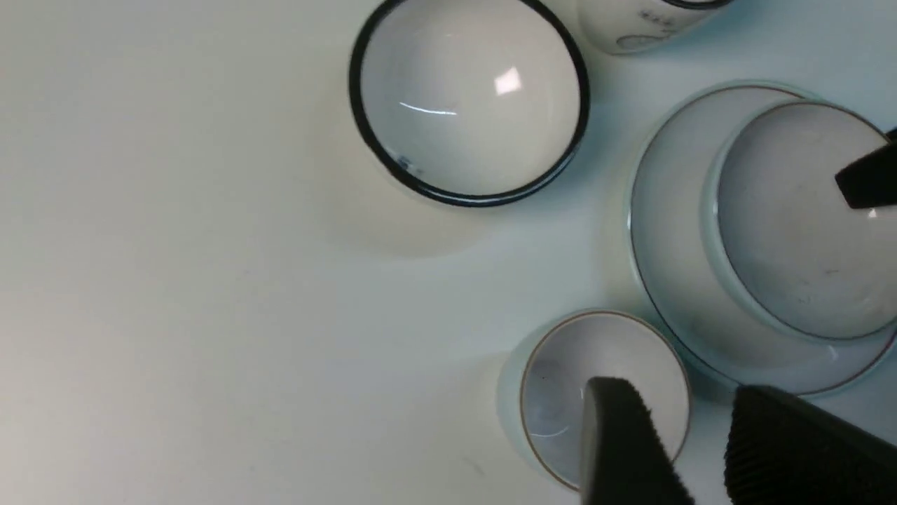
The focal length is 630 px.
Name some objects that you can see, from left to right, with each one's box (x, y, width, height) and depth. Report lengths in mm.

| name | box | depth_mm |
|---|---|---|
| white bowl | [349, 0, 240, 207] | 329 |
| white bowl | [497, 311, 193, 179] | 309 |
| white bowl | [629, 83, 266, 312] | 335 |
| white bowl | [701, 100, 196, 242] | 355 |

